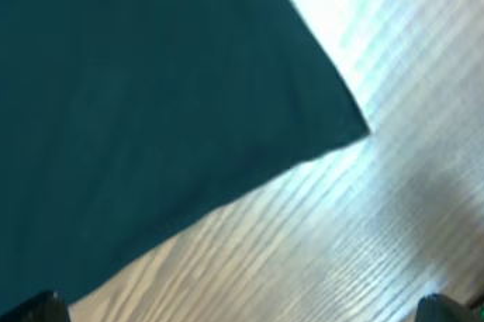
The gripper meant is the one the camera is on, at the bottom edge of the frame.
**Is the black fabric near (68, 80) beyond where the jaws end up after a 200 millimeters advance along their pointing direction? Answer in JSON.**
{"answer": true}

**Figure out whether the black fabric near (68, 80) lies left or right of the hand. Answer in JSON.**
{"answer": "left"}

